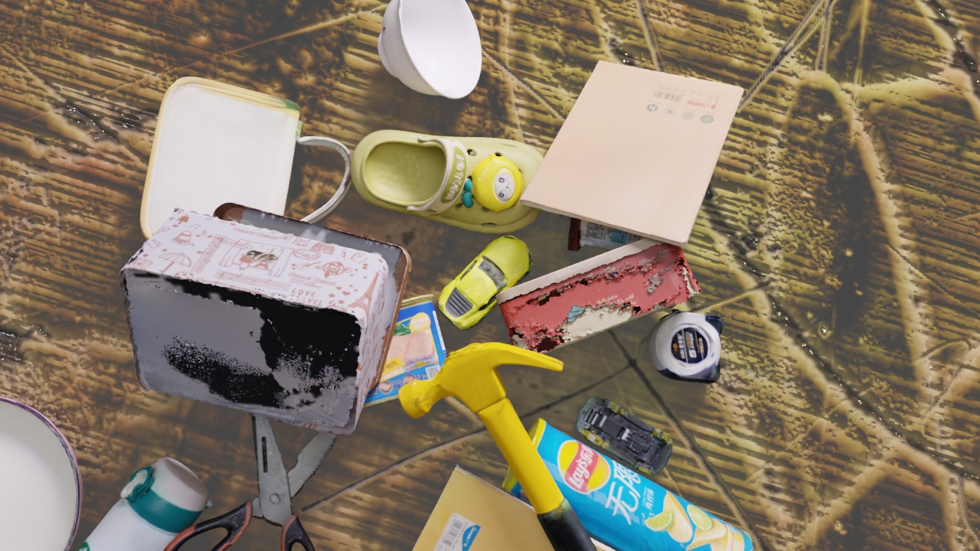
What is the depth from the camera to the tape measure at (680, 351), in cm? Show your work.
Edge pixels: (647, 346), (721, 346)
Real size across the line of sight ≈ 7.0 cm
Size in the image = 721 − 647 = 74 px
Focal length ≈ 700 px
Depth = focal length × real size ÷ size in the image = 700 × 7.0 ÷ 74 = 66.2 cm
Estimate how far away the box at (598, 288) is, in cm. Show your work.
Edge pixels: (506, 327), (687, 261)
Real size across the line of sight ≈ 17.1 cm
Size in the image = √((687 − 506)² + (327 − 261)²) = 193 px
Depth = focal length × real size ÷ size in the image = 700 × 17.1 ÷ 193 = 62.0 cm
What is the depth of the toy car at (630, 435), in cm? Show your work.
Edge pixels: (579, 410), (668, 461)
Real size across the line of sight ≈ 9.4 cm
Size in the image = √((668 − 579)² + (461 − 410)²) = 103 px
Depth = focal length × real size ÷ size in the image = 700 × 9.4 ÷ 103 = 63.9 cm
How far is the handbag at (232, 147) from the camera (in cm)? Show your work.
Edge pixels: (148, 160), (350, 159)
Real size across the line of sight ≈ 19.3 cm
Size in the image = √((350 − 148)² + (160 − 159)²) = 202 px
Depth = focal length × real size ÷ size in the image = 700 × 19.3 ÷ 202 = 66.9 cm
